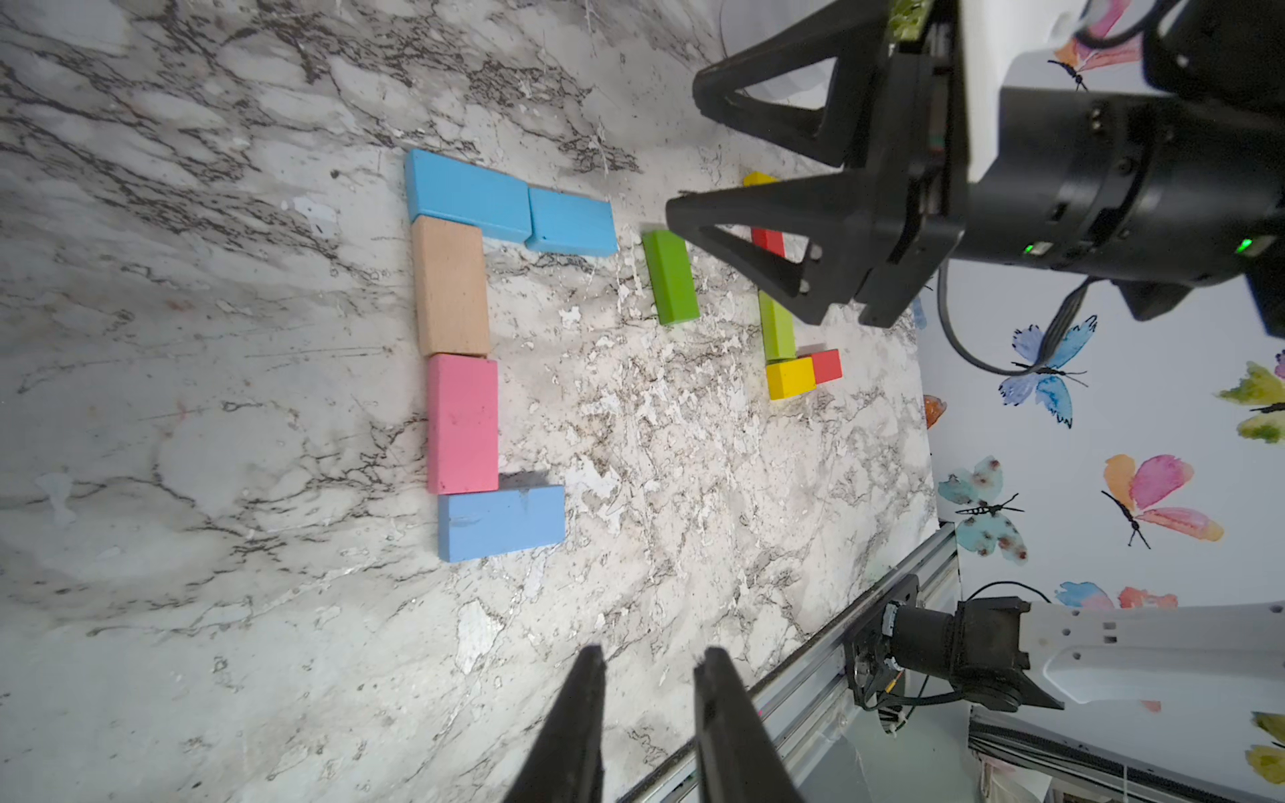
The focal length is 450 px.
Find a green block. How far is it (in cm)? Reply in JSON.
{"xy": [671, 308], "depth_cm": 31.2}
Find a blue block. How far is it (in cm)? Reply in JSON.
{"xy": [452, 191], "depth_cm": 21.9}
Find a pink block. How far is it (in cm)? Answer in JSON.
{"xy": [462, 450], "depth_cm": 20.8}
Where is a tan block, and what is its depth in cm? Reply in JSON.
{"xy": [452, 322], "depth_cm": 21.4}
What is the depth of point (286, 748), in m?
0.172
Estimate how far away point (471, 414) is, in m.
0.212
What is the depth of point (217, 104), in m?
0.174
